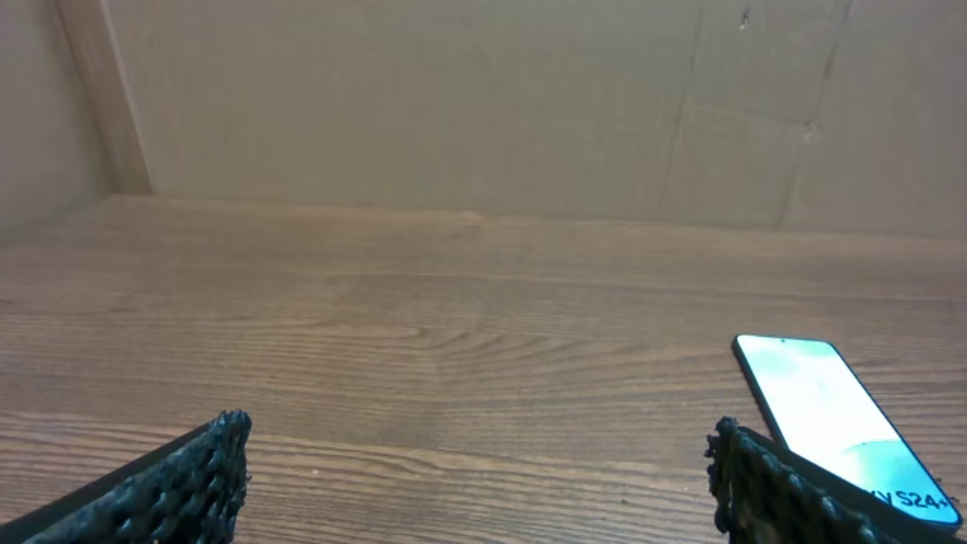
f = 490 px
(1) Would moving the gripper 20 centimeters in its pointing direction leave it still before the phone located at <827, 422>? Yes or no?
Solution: no
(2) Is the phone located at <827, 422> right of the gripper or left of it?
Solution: Right, no doubt.
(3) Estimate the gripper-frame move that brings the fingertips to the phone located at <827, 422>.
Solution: You'd move 22.0 centimeters right, 15.1 centimeters down and 16.8 centimeters forward.
